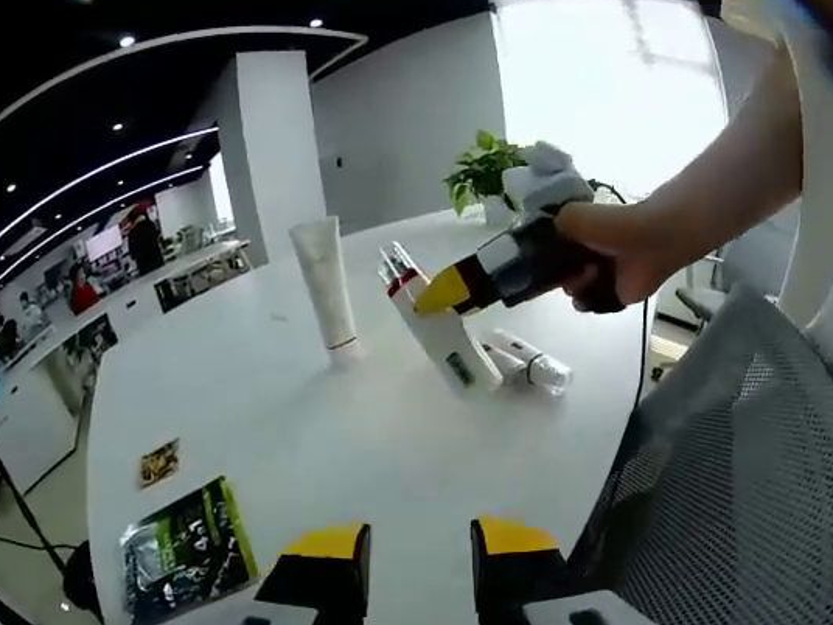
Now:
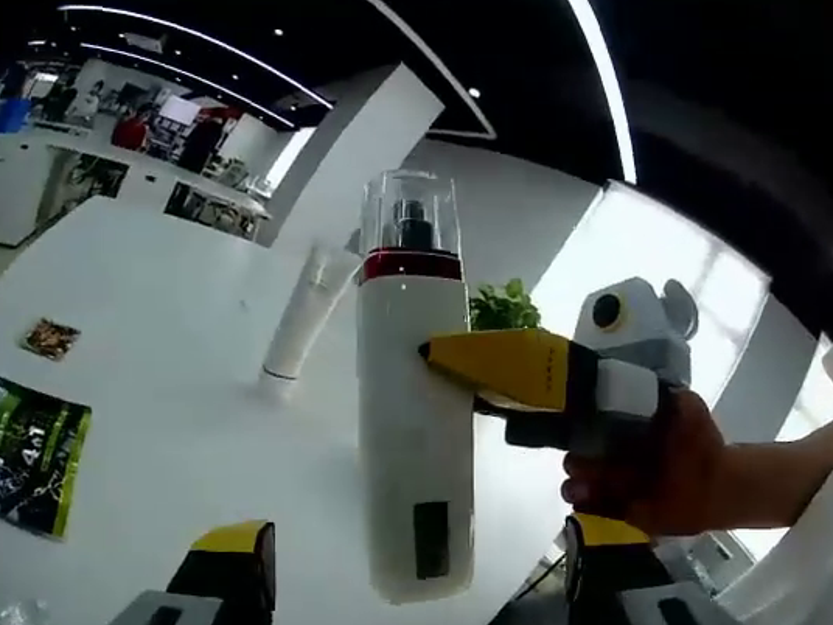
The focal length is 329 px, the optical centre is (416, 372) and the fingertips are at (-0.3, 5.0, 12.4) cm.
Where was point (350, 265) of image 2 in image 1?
[332, 224]
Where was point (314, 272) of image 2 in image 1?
[309, 253]
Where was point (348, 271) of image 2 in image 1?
[333, 229]
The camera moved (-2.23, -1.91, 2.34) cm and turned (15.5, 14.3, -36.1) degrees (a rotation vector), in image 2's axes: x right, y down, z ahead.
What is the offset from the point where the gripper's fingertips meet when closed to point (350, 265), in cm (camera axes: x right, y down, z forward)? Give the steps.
Match in image 1: (332, 224)
Lens distortion: too large to triangulate
Depth by eye ~ 32.4 cm
Right of the camera ~ -6.8 cm
Down from the camera ~ -11.1 cm
From the fingertips = (right, down, depth) - fingertips = (-6.8, -11.1, 32.4) - (-0.3, 5.0, 12.4) = (-6.5, -16.1, 20.0) cm
Between the fingers? no
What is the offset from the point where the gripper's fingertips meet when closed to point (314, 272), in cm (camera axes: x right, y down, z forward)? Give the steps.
Match in image 1: (309, 253)
Lens distortion: too large to triangulate
Depth by eye ~ 30.6 cm
Right of the camera ~ -10.1 cm
Down from the camera ~ -9.9 cm
From the fingertips = (right, down, depth) - fingertips = (-10.1, -9.9, 30.6) - (-0.3, 5.0, 12.4) = (-9.8, -14.9, 18.2) cm
Between the fingers? no
